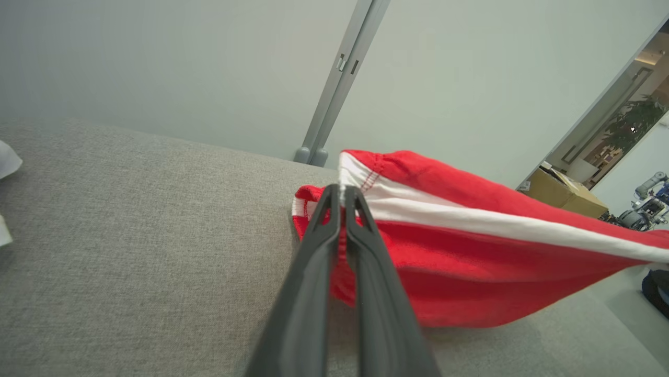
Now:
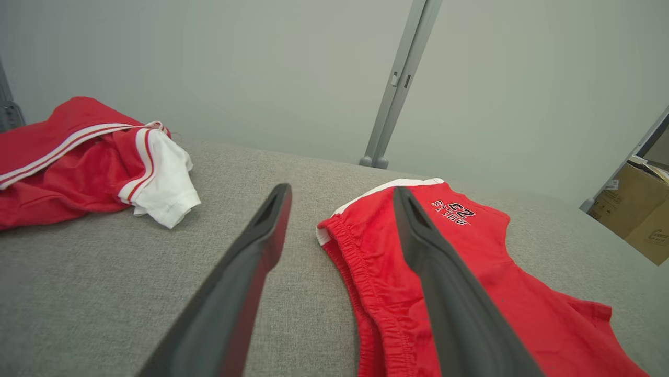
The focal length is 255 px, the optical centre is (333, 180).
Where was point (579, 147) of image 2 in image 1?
[504, 151]
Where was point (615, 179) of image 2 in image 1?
[528, 181]
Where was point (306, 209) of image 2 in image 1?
[213, 236]
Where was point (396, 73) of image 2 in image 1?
[343, 56]
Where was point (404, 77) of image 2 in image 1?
[352, 62]
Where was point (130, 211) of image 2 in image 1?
out of view
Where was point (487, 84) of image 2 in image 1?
[433, 81]
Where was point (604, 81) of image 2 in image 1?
[532, 91]
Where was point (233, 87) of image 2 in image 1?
[131, 44]
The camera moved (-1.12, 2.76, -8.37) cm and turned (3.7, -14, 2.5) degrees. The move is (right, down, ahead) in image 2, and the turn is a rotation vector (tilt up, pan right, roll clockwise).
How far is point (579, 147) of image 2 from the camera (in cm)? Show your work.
Same point in image 1: (504, 151)
Lens distortion: too large to triangulate
Estimated depth: about 85.4 cm
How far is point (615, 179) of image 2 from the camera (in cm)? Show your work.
Same point in image 1: (528, 181)
Lens distortion: too large to triangulate
Estimated depth: about 94.2 cm
